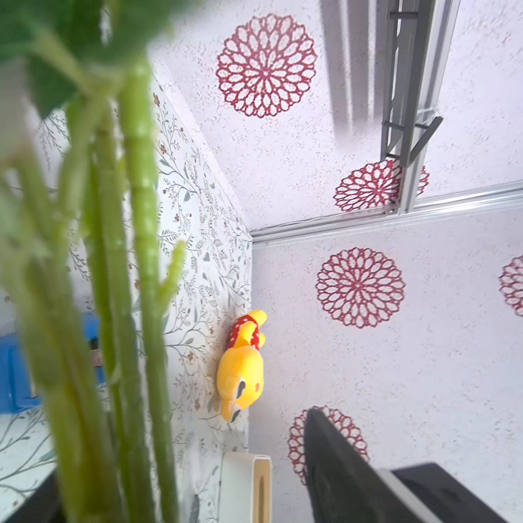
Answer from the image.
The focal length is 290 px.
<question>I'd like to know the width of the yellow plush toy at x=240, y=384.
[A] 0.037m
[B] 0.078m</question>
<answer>B</answer>
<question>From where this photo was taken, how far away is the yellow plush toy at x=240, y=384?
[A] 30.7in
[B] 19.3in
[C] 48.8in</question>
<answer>B</answer>
